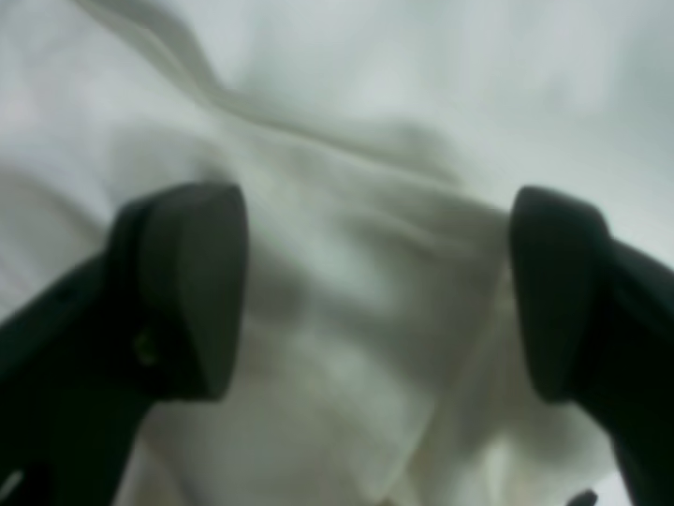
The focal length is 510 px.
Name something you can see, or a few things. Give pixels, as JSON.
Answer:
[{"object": "T-shirt", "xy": [339, 331]}]

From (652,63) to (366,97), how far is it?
3.36 inches

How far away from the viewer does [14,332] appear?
7.1 cm

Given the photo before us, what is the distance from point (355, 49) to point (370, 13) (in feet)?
0.038

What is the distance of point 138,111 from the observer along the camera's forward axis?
13.4cm

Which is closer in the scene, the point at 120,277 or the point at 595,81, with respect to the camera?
the point at 120,277

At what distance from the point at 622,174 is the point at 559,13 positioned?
0.052m

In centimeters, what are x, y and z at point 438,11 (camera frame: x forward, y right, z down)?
(15.2, 3.1, -7.3)

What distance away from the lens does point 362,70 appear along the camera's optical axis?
0.157 metres

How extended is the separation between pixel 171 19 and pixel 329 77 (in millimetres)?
56

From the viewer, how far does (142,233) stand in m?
0.082

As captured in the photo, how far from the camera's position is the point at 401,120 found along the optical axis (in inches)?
6.08

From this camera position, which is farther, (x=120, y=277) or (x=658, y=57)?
(x=658, y=57)

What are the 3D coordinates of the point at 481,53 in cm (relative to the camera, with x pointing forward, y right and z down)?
(15.1, 4.4, -6.0)

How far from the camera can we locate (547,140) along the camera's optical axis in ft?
0.495

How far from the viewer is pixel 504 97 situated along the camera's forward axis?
0.495 feet

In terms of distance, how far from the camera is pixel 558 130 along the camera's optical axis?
15.0 cm
